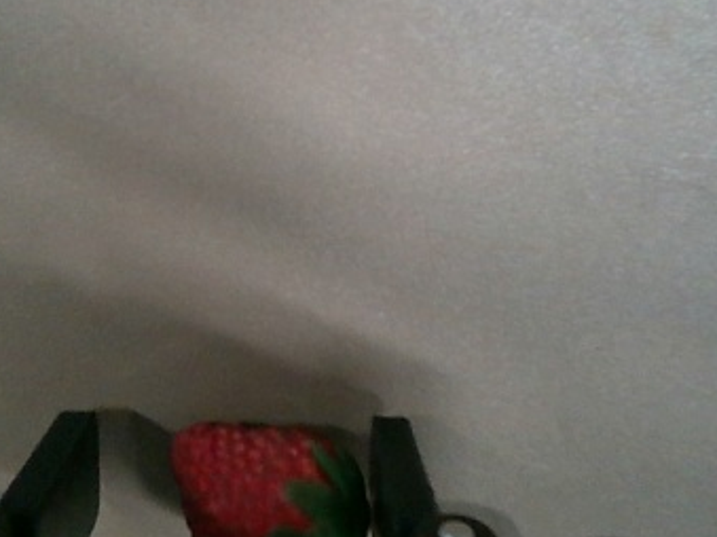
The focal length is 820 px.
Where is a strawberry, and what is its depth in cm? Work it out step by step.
Position in the image: (273, 497)
Edge pixels: (187, 519), (366, 519)
Size in pixels = 366 - 187 = 179 px
True size ~ 3.1 cm
Distance from the camera = focal length * true size / size in pixels = 820 * 3.1 / 179 = 14.2 cm
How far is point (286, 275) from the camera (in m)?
0.151
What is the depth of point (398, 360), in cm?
15.4
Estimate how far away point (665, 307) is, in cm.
15.0
